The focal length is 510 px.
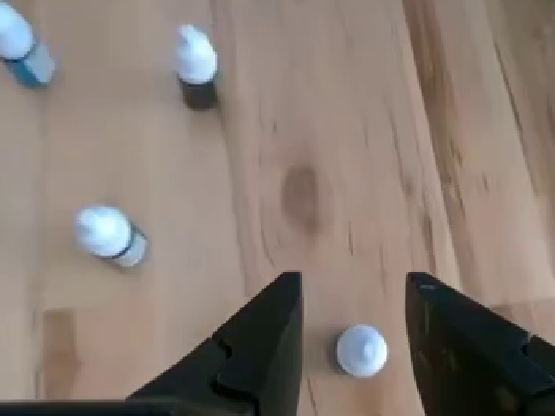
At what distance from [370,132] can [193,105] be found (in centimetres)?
8.3

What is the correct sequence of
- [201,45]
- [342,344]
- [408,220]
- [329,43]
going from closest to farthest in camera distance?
[342,344] < [201,45] < [408,220] < [329,43]

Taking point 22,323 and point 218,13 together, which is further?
point 218,13

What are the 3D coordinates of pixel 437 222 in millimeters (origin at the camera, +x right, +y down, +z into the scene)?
(73, 6, 229)

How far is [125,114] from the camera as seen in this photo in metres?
0.24

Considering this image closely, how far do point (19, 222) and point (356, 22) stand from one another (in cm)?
18.3

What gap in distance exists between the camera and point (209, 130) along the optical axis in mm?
239

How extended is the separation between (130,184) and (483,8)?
199 mm

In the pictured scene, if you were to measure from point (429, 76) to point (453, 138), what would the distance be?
0.112ft

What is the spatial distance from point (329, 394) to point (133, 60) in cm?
17.6

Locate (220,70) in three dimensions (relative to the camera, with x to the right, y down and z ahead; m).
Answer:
(-0.027, -0.066, 0.248)

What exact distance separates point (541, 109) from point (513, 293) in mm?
94

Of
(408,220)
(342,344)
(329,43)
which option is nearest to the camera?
(342,344)

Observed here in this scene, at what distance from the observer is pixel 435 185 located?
23.4cm

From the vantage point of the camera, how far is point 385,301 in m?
0.22

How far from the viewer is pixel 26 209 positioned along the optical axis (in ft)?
0.74

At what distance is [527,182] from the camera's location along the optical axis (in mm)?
235

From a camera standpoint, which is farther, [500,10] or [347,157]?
[500,10]

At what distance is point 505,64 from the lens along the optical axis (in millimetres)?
253

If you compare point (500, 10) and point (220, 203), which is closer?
point (220, 203)

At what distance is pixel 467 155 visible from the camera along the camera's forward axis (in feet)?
0.78

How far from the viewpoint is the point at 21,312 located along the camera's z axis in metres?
0.21

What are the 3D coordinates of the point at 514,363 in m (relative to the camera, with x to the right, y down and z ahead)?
(0.031, 0.020, 0.064)
